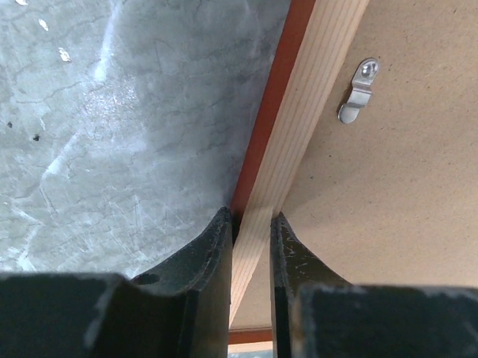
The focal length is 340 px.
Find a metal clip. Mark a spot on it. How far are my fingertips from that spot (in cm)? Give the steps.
Where the fingertips would meet: pixel (255, 216), depth ≈ 14.9 cm
Metal clip: pixel (369, 67), depth ≈ 10.8 cm
Ahead = object depth - fingertip depth = 10.8 - 14.9 = -4.1 cm
Right of the fingertips ≈ 3.8 cm
Down from the fingertips ≈ -5.2 cm
Total distance = √(ahead² + right² + down²) = √((-4.1)² + 3.8² + (-5.2)²) = 7.6 cm
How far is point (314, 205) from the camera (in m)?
0.15
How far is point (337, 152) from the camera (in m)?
0.13
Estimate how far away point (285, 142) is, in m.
0.11
